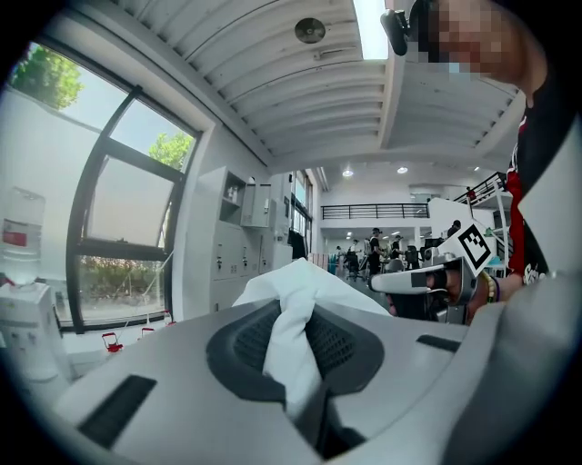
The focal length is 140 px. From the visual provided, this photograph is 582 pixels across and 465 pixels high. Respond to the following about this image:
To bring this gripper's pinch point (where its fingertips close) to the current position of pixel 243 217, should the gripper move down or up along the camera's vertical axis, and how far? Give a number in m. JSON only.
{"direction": "up", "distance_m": 0.180}

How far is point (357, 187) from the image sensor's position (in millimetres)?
5006

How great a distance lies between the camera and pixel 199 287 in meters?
0.951

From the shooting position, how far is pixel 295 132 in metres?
1.937

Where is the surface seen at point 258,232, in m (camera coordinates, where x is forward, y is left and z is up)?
(1.510, 0.360, -0.024)

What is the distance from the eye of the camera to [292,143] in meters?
2.210

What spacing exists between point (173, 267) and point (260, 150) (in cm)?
217.8

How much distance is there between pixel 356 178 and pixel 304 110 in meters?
4.308

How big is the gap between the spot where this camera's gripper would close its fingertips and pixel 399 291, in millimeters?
138

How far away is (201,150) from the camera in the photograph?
132.0 centimetres

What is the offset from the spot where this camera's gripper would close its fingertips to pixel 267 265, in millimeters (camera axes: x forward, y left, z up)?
(1580, 300, -386)

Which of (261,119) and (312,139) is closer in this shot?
(261,119)

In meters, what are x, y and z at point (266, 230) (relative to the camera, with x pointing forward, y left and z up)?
(1.667, 0.295, 0.007)

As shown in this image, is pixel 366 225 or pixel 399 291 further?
pixel 366 225

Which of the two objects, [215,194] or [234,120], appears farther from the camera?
[234,120]

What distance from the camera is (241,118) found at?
161.8 cm

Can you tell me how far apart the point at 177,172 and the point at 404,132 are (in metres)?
3.214

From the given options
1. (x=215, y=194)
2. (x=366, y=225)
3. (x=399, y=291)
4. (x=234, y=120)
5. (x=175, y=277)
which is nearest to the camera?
(x=399, y=291)

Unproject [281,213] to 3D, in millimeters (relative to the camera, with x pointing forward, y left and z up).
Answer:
(2216, 155, 276)

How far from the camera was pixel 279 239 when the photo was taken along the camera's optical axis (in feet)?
6.599

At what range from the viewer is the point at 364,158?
2.030m

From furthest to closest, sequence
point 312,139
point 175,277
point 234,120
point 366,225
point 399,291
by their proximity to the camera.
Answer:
point 366,225 → point 312,139 → point 234,120 → point 175,277 → point 399,291

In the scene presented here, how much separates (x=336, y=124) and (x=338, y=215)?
3769mm

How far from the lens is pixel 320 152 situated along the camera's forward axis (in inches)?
86.81

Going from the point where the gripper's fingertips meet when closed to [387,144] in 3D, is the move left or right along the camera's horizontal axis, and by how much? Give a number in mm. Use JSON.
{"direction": "right", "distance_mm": 1576}

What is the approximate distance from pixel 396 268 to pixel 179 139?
5.084 m

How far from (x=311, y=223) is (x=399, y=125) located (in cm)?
416.2
